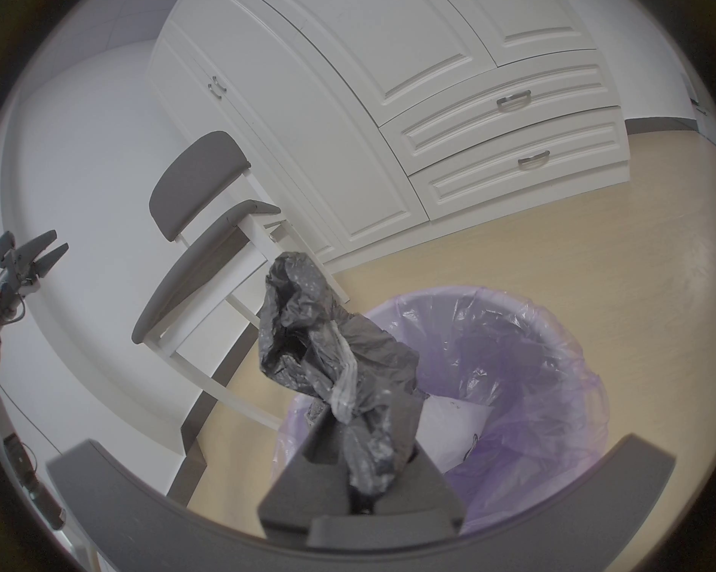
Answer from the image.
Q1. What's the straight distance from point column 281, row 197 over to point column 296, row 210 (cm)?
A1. ~9.3 cm.

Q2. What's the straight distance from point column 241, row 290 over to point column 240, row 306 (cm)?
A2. ~47.4 cm.

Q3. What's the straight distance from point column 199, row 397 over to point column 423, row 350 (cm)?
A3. ~110.1 cm.

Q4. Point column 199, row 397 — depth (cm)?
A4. ~71.7 cm.

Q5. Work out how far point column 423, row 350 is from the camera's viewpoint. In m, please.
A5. ~0.198 m.

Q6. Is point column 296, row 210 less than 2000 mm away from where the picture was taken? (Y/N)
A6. Y.

